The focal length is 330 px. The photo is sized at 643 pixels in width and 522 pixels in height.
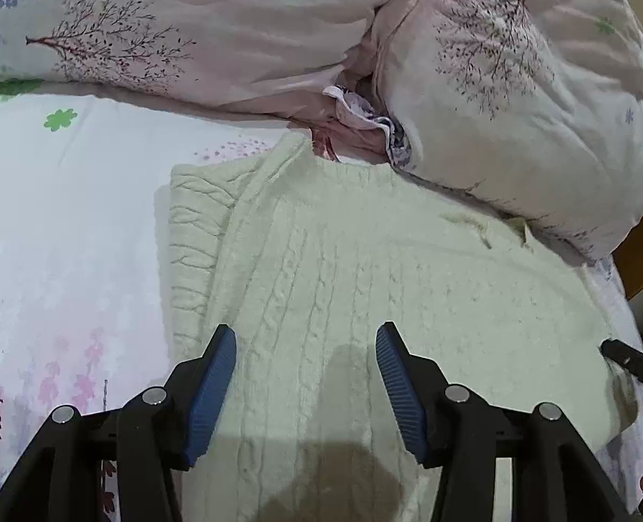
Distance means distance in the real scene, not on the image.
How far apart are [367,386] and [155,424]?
0.082 metres

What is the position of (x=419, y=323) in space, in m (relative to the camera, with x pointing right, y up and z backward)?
(0.048, -0.031, -0.153)

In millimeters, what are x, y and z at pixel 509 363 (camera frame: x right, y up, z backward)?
(107, -59, -159)

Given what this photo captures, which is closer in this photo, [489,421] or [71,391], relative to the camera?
[489,421]

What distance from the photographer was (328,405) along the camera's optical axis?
113 mm

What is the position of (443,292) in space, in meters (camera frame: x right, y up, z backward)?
(0.068, -0.018, -0.175)

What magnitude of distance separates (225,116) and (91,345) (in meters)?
0.191

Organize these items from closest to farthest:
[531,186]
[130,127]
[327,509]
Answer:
[327,509] < [130,127] < [531,186]

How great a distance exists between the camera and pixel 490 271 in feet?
0.672

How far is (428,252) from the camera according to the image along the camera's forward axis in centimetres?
19.4

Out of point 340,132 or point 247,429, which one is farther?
point 340,132

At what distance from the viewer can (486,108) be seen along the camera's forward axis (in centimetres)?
22.8

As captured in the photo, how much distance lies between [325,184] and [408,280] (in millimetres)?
80

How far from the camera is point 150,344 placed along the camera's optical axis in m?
0.119

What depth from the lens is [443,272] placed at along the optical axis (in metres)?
0.186

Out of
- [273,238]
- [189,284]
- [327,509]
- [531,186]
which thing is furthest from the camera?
[531,186]

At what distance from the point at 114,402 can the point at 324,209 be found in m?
0.143

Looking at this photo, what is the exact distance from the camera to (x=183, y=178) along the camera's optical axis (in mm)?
149

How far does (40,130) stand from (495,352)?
311 millimetres

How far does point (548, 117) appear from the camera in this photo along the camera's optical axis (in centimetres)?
22.4

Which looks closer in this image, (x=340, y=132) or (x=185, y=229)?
(x=185, y=229)

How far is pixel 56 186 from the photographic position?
0.133 metres

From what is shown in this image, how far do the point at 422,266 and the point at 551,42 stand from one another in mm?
256
